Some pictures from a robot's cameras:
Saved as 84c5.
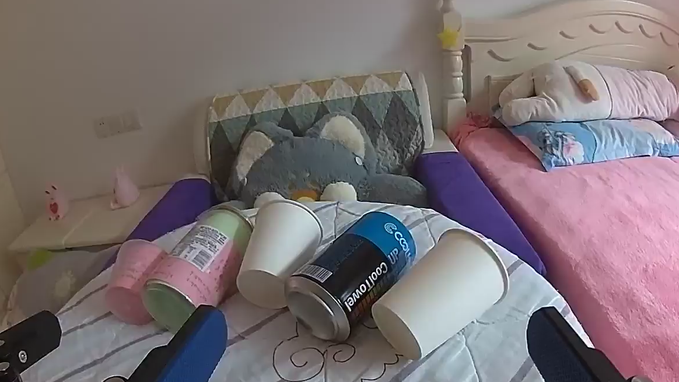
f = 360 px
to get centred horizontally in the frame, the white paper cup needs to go left.
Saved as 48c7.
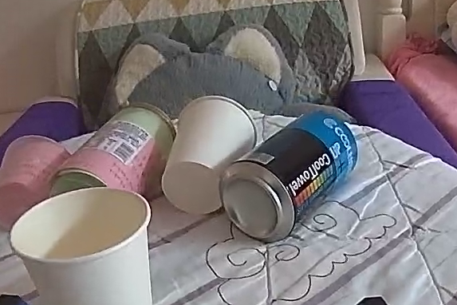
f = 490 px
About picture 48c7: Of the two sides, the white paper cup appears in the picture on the left.
